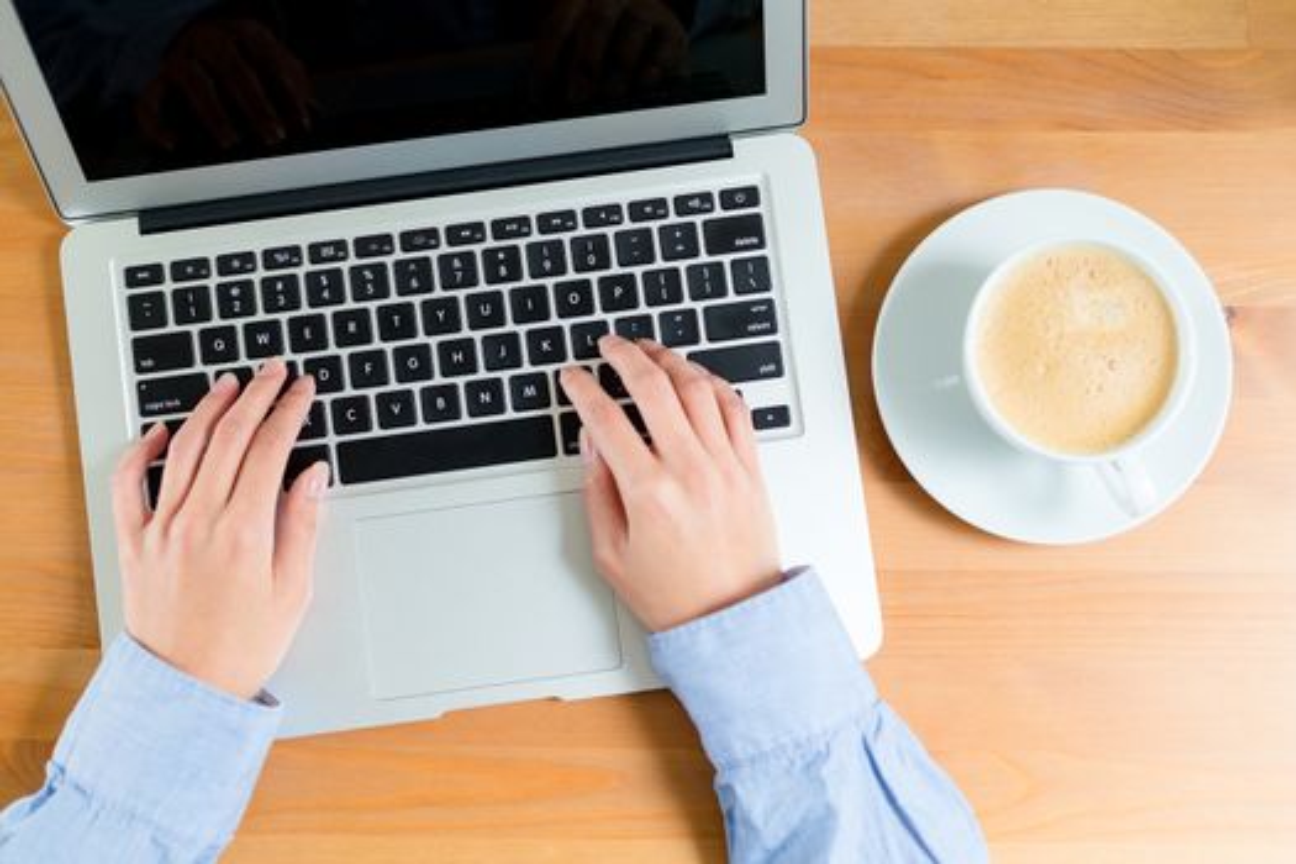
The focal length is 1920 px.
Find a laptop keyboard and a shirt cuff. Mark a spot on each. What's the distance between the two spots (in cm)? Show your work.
Laptop keyboard: at (462, 324), depth ≈ 80.7 cm
Shirt cuff: at (766, 670), depth ≈ 78.5 cm
Offset in the image plane ≈ 19.0 cm
Depth offset = 80.7 - 78.5 = 2.2 cm
Total distance = √(offset in the image plane² + depth offset²) = √(19.0² + 2.2²) = 19.1 cm
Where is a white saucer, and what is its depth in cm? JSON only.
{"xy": [949, 406], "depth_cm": 80.7}
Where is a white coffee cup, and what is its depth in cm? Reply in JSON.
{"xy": [1126, 452], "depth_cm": 75.5}
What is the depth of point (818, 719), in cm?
78.3
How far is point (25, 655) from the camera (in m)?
0.828
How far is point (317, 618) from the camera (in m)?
0.806
